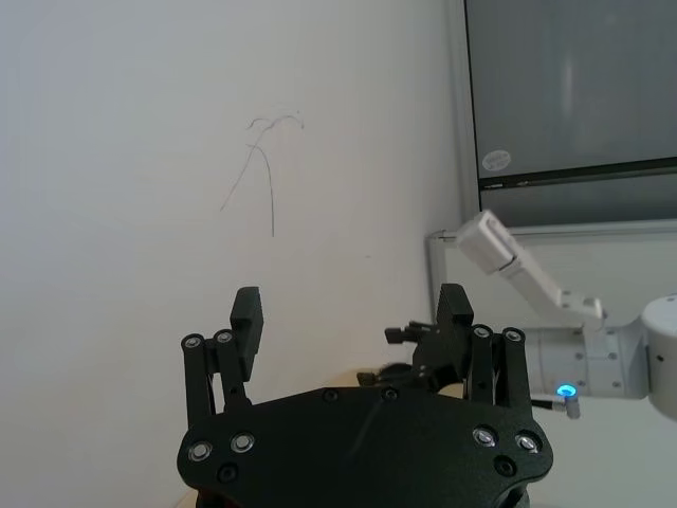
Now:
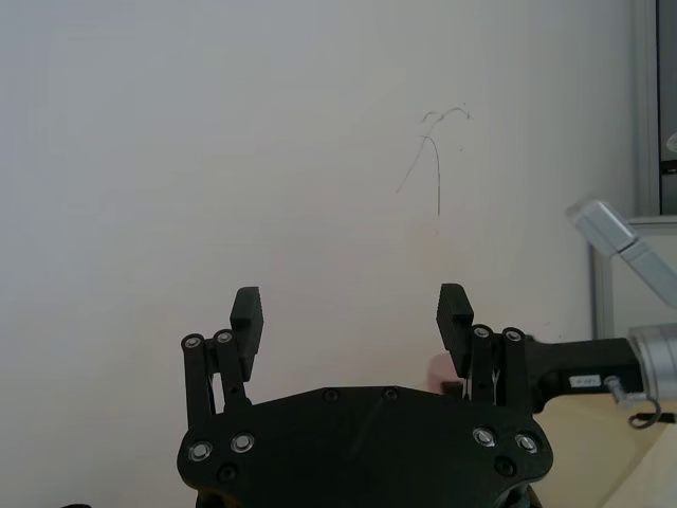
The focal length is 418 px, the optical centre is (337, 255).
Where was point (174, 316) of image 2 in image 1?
out of view
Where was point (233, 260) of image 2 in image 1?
out of view
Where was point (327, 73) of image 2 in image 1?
[111, 55]
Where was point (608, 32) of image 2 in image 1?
[431, 57]
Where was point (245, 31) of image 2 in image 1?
out of view
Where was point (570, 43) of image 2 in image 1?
[400, 62]
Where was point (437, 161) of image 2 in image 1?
[268, 173]
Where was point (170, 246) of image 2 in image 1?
out of view
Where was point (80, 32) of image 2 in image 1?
out of view
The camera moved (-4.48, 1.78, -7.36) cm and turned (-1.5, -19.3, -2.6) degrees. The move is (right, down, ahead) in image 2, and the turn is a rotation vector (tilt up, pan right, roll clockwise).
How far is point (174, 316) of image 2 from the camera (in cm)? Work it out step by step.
Same point in image 1: out of view, so can't triangulate
Estimated depth ≈ 36.2 cm
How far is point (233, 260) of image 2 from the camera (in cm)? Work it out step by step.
Same point in image 1: out of view, so can't triangulate
Estimated depth ≈ 39.3 cm
